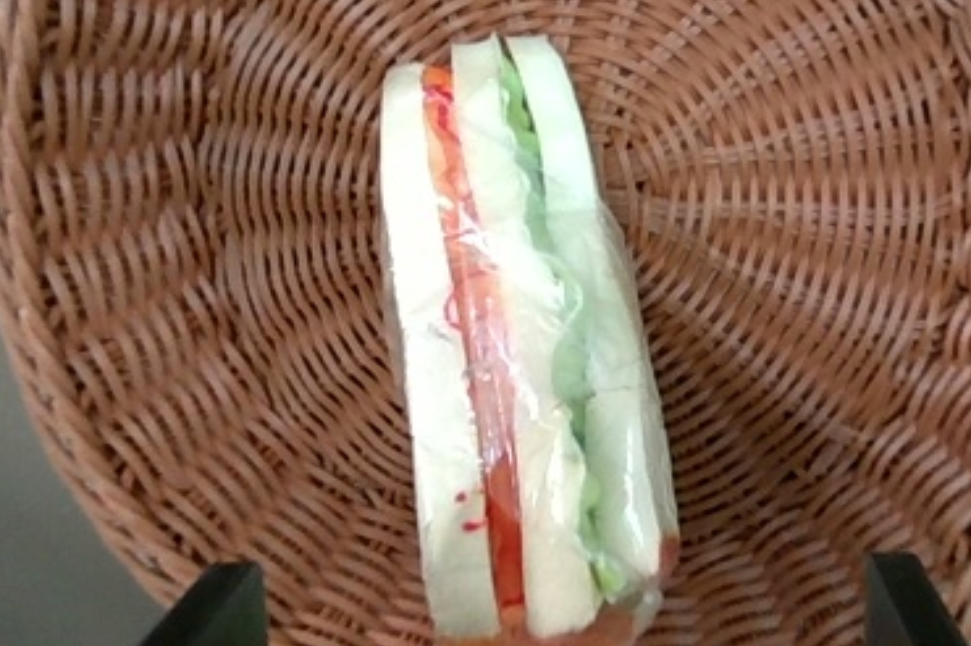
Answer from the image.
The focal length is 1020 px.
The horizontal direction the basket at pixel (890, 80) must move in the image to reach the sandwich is left.
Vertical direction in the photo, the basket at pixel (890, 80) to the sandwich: down.
